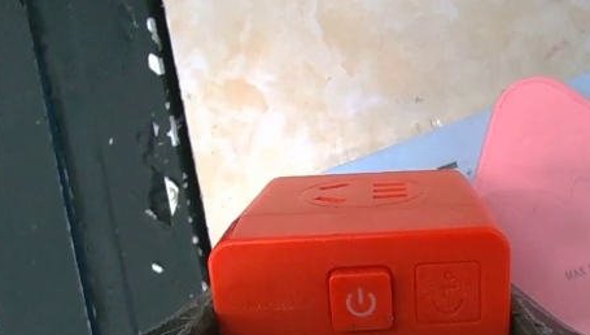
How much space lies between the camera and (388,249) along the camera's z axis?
0.104m

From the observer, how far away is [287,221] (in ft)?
0.386

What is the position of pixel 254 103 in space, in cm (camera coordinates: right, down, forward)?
(-1.7, -2.9, 26.4)

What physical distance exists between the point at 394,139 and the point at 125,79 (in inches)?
5.20

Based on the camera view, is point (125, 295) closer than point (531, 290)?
No

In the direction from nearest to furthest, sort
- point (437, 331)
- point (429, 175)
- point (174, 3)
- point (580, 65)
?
point (437, 331) < point (429, 175) < point (580, 65) < point (174, 3)

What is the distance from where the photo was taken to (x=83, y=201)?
29.0 centimetres

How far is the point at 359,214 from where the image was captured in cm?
11.7

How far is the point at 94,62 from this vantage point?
289 mm

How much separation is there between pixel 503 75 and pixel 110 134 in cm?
18.4

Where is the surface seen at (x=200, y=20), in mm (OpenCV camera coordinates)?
(-42, -67, 274)

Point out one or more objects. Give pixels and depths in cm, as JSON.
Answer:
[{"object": "black rail", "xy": [33, 91], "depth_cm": 29.6}, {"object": "red cube adapter", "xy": [361, 331], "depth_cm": 10.7}]

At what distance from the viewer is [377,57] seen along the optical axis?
24.6 centimetres

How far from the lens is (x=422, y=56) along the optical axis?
0.784 feet

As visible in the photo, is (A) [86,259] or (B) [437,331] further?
(A) [86,259]

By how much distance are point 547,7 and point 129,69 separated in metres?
0.191

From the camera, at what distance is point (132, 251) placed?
28.1cm

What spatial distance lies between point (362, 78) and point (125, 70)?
0.375 ft
